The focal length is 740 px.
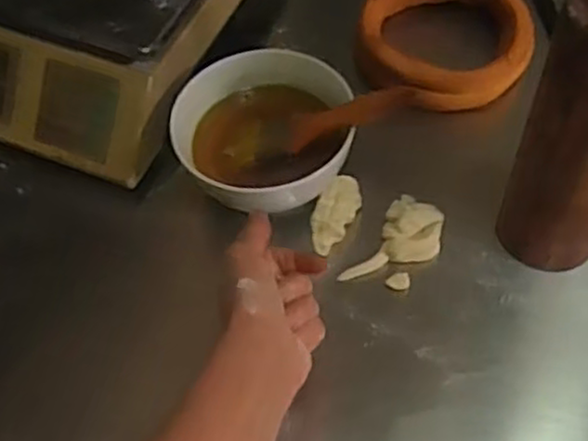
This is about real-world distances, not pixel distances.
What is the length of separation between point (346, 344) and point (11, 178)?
34.8cm

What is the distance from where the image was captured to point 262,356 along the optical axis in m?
0.422

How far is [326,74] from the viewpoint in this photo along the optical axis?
64.5 centimetres

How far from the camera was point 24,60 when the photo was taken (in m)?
0.672

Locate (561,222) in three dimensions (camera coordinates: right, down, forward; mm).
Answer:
(195, 1, 540)

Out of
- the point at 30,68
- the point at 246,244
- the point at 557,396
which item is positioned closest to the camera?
the point at 246,244

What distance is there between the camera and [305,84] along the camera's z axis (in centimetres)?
64.6

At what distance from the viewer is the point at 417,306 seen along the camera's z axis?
58.6 cm

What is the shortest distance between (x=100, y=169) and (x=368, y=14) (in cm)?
29.9

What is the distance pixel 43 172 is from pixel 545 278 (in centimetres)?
45.0

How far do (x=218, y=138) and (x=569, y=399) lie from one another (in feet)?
1.127

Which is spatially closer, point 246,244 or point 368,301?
point 246,244

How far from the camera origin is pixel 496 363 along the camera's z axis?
1.834 ft

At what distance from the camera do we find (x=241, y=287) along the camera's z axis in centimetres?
44.2

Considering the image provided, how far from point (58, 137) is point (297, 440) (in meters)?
0.348

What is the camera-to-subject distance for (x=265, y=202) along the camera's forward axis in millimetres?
597

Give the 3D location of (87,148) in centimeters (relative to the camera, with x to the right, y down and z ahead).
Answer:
(-18.5, -6.5, 66.3)

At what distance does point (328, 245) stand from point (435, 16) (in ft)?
1.064

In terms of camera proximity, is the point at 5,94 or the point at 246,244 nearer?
the point at 246,244

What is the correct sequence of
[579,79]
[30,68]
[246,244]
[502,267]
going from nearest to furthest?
[579,79] < [246,244] < [502,267] < [30,68]

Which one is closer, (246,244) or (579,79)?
(579,79)

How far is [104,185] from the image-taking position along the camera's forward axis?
2.193 feet

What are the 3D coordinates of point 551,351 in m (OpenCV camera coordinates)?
(0.195, 0.099, 0.562)
